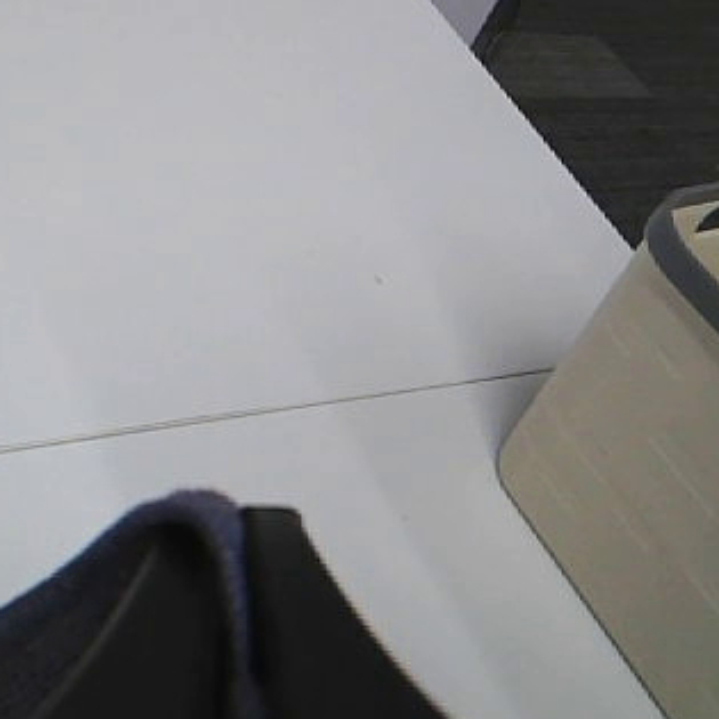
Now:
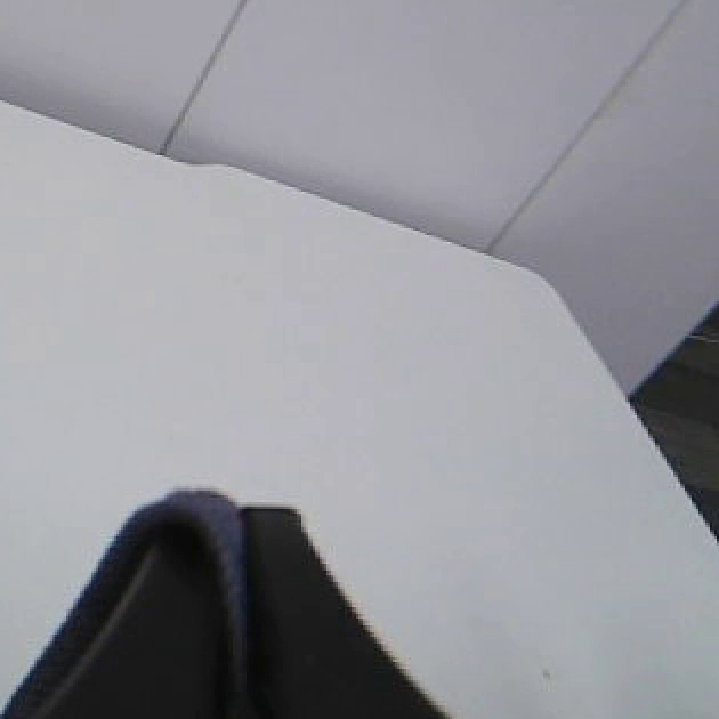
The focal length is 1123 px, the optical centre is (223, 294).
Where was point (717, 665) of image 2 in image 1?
[541, 242]
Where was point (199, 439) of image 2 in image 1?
[37, 156]
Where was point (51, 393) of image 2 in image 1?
out of view
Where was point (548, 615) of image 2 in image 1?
[383, 234]
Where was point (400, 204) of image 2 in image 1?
out of view
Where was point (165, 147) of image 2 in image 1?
out of view
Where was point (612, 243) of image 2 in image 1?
out of view
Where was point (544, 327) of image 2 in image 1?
out of view
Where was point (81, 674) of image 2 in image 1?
on the gripper
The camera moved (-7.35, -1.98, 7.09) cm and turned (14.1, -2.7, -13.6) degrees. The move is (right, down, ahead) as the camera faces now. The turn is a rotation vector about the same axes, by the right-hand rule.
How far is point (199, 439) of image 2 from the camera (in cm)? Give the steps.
In image 1: (37, 156)
Lens distortion: small
Without the rotation = (37, 156) rotated by (-14.1, 2.7, 13.6) degrees = (96, 398)
Shift in x = 96 − 199 = -103 px
Pixels from centre = 96 − 223 = -127 px
Depth = (focal length × move right − pixels from centre × move ahead) / shift = (1123 × (-7.35) − (-127) × 7.09) / (-103) = (-8254.05 − (-900.43)) / (-103) = -7353.62 / (-103) = 71.4 cm
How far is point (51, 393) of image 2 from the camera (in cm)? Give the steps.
In image 1: out of view, so can't triangulate
Depth by eye ≈ 69.0 cm
